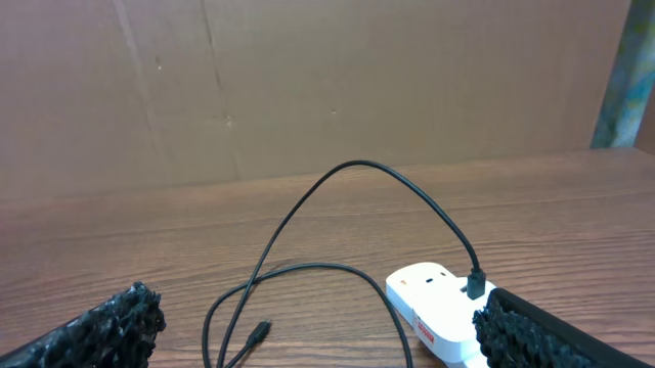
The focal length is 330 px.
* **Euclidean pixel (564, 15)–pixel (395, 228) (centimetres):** 45
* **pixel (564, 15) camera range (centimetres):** 53
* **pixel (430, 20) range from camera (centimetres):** 53
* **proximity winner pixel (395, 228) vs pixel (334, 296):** pixel (334, 296)
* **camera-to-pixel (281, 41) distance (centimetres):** 55
